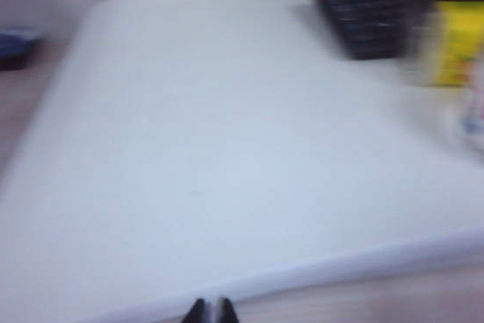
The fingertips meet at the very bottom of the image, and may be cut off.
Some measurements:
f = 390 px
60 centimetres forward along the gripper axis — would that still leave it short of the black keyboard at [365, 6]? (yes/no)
No.
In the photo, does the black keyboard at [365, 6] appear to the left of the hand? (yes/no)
No.
